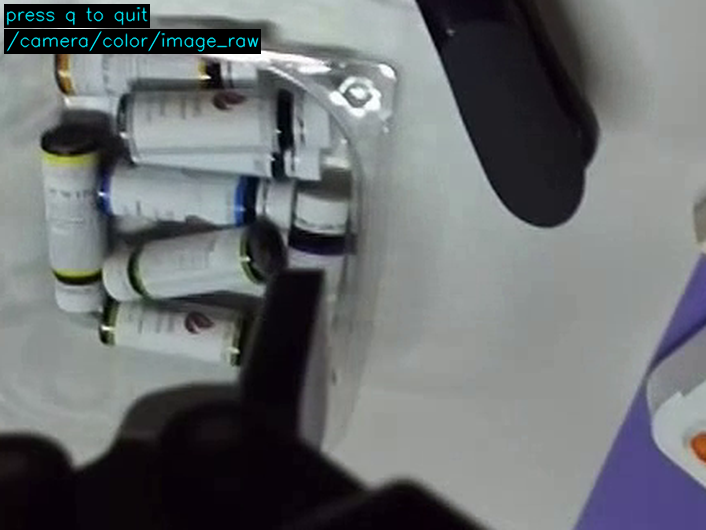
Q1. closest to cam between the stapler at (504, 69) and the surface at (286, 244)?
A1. the stapler at (504, 69)

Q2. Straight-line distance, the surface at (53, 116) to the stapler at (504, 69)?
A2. 0.195 meters

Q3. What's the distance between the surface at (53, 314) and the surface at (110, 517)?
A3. 0.439 meters

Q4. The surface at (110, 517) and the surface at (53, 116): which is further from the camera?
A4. the surface at (53, 116)

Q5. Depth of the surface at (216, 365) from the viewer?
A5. 0.534 meters

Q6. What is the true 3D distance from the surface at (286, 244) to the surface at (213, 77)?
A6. 0.075 meters

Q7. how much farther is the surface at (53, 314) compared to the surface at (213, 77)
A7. 0.088 meters

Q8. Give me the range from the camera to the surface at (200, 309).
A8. 0.516 meters

